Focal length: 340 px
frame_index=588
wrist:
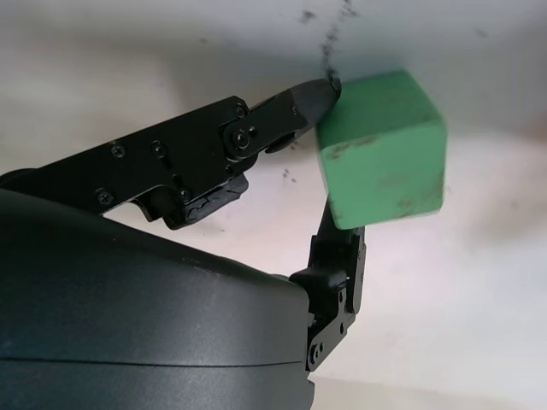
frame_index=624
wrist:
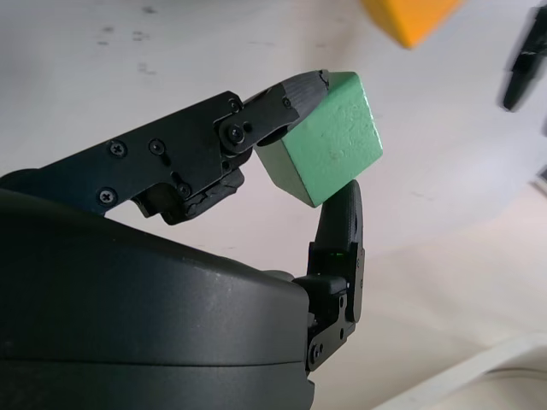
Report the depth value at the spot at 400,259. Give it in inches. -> Roughly 37.0 inches from the viewpoint.
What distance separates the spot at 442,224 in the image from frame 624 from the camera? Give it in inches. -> Around 28.3 inches.
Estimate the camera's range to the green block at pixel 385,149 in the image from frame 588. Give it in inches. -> It's 4.6 inches away.
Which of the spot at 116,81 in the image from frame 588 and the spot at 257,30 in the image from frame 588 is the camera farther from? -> Looks like the spot at 116,81 in the image from frame 588.
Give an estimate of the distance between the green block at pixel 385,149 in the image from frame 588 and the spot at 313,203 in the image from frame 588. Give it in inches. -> My estimate is 4.5 inches.
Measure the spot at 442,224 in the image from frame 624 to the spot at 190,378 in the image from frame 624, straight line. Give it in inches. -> 29.5 inches
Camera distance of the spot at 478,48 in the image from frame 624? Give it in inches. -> Somewhere near 14.8 inches.
